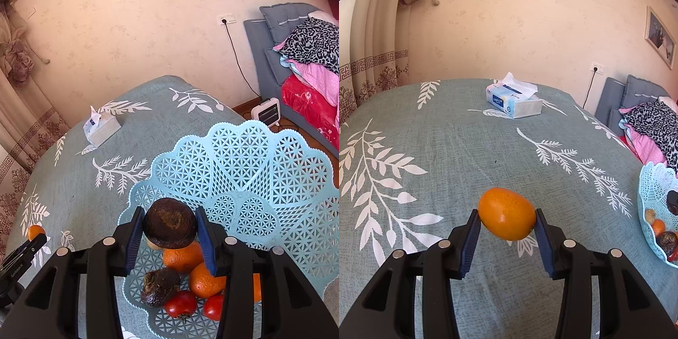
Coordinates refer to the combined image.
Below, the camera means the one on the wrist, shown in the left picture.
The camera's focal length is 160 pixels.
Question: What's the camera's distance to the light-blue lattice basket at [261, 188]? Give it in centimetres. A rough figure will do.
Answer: The depth is 16 centimetres.

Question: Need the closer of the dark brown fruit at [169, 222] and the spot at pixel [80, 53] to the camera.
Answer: The nearer one is the dark brown fruit at [169, 222].

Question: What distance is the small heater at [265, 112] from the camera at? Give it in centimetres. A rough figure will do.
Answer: It's 104 centimetres away.

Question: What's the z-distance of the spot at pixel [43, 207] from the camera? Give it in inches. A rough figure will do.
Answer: Roughly 14 inches from the viewpoint.

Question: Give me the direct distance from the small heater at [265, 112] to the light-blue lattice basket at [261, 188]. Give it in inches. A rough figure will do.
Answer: approx 47 inches

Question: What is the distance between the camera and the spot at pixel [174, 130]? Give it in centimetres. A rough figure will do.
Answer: Estimated at 31 centimetres.

